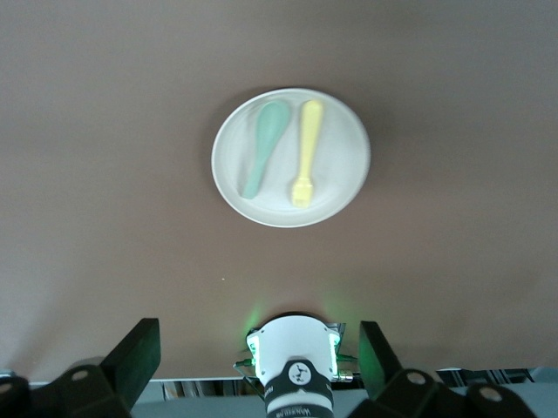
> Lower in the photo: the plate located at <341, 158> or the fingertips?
The fingertips.
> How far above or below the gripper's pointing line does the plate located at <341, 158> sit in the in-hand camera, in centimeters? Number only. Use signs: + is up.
11.0
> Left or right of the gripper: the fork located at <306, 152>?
right
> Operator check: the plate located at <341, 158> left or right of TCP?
right
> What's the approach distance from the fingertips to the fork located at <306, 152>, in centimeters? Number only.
29.1
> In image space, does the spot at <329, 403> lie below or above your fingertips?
Below.
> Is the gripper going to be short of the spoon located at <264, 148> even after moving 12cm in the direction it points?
Yes.
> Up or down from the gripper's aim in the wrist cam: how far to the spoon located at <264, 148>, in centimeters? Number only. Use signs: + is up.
12.1
